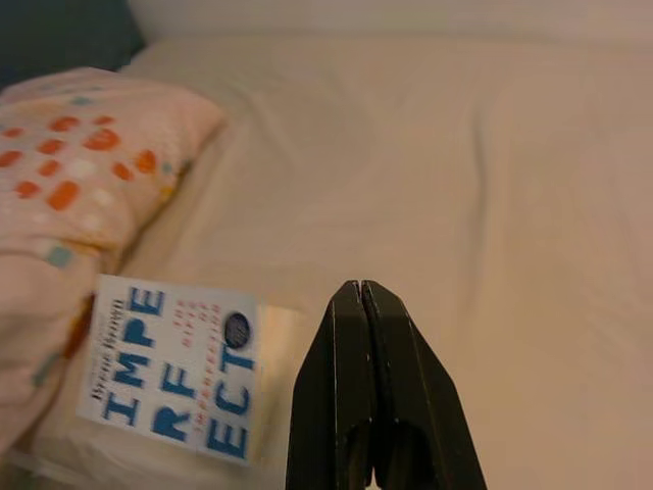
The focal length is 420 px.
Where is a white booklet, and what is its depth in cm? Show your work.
Pixel: (170, 378)
Endpoints: (162, 440), (187, 287)
Span in pixels = √((187 - 162)² + (440 - 287)²) = 155 px
Physical span ≈ 14.1 cm
Depth = focal length × physical span / span in pixels = 420 × 14.1 / 155 = 38.2 cm
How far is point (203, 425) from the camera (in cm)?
37.3
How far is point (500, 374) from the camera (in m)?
0.366
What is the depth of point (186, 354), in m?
0.394
